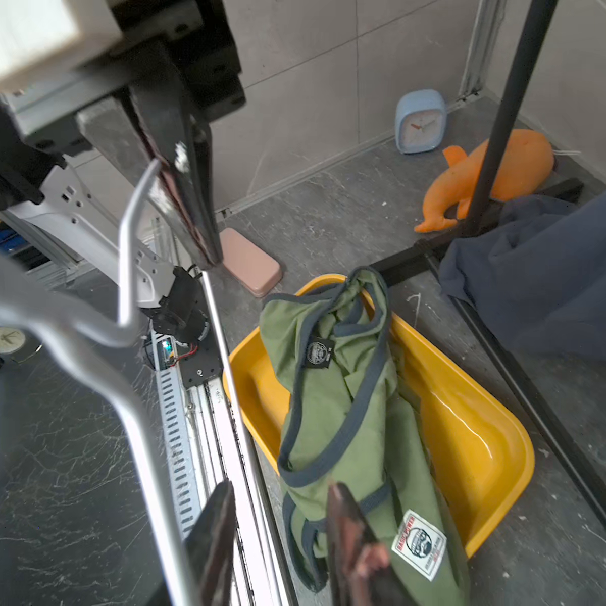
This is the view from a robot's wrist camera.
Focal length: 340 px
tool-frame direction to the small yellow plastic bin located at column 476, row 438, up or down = down
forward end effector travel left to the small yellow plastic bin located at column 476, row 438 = 26.1 centimeters
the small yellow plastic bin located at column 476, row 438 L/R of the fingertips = right
